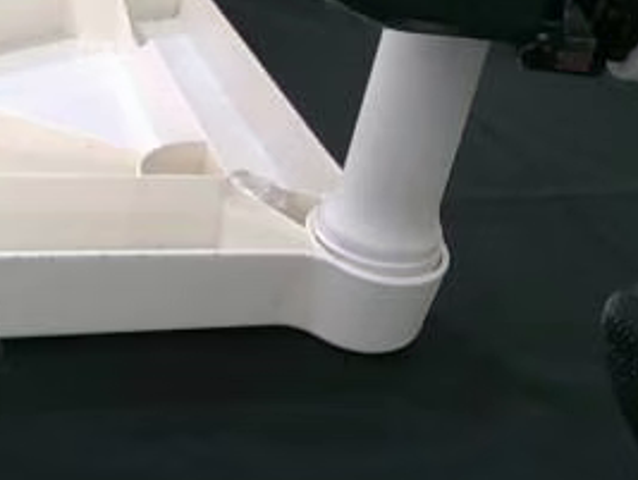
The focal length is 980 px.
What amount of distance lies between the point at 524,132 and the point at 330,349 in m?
0.26

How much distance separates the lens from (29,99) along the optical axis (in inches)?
17.44

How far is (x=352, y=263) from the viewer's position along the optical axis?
325mm

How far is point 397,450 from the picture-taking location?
1.035 ft

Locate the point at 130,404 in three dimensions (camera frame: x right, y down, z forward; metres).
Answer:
(-0.060, 0.052, 0.304)

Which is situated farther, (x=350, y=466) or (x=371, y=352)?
(x=371, y=352)

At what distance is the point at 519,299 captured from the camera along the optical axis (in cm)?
40.7

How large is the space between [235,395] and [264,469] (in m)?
0.03

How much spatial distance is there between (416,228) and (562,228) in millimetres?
173

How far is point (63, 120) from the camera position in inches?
17.01

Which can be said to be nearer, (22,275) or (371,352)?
(22,275)

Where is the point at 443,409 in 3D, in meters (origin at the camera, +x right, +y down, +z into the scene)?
(0.042, 0.057, 0.338)

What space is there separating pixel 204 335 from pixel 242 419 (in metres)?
0.04

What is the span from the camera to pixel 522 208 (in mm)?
479

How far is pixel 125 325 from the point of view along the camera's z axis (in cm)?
31.9

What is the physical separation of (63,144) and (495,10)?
7.22 inches

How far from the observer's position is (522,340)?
15.07 inches

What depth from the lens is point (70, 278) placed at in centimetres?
30.6

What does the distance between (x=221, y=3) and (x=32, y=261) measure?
0.35 m

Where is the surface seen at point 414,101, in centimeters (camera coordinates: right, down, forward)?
(2.9, -4.3, 30.0)
